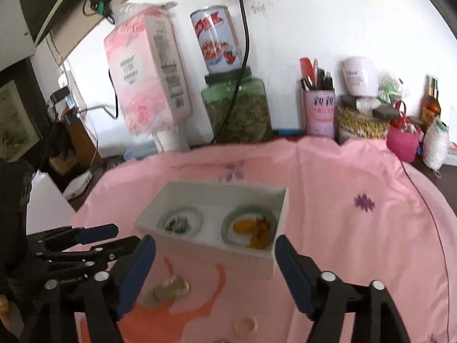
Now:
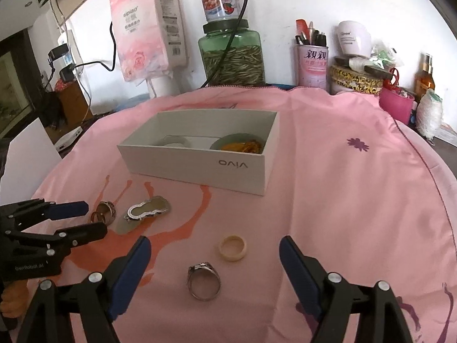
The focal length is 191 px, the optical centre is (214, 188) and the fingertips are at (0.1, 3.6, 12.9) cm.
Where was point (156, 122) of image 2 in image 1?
[167, 191]
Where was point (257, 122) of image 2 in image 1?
[267, 198]
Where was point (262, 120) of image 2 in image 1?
[272, 198]
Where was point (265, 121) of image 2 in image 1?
[275, 199]
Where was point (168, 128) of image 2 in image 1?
[181, 198]
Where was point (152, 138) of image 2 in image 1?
[165, 208]
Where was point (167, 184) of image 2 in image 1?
[185, 262]
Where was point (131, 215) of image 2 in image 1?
[157, 293]
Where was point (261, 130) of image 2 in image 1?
[271, 205]
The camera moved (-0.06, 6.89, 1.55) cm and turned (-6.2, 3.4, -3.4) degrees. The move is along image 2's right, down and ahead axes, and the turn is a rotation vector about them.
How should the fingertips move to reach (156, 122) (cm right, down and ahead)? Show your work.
Match in image 1: (167, 191)
Lens distortion: too large to triangulate
Depth by eye ≈ 27.4 cm
Right of the camera ≈ -9.1 cm
Down from the camera ≈ -10.4 cm
From the fingertips = (right, down, depth) - fingertips = (-9.1, -10.4, 27.4) - (0.1, 3.6, 12.9) = (-9.2, -14.0, 14.5) cm
Between the fingers? no
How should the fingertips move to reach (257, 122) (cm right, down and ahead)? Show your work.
Match in image 1: (267, 198)
Lens distortion: too large to triangulate
Depth by eye ≈ 22.0 cm
Right of the camera ≈ 5.2 cm
Down from the camera ≈ -8.2 cm
From the fingertips = (right, down, depth) - fingertips = (5.2, -8.2, 22.0) - (0.1, 3.6, 12.9) = (5.1, -11.8, 9.1) cm
Between the fingers? no
